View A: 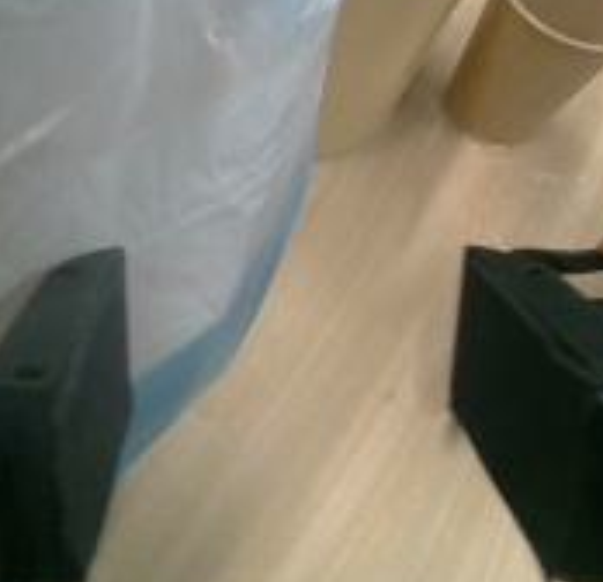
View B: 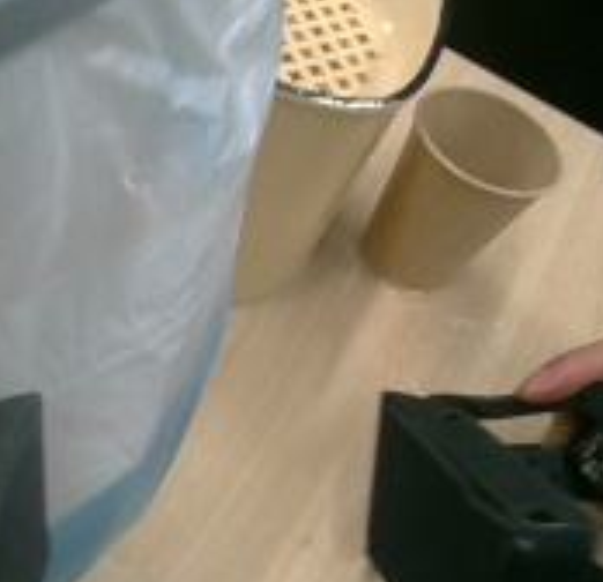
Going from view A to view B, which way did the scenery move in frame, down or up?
down
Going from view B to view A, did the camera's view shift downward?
yes
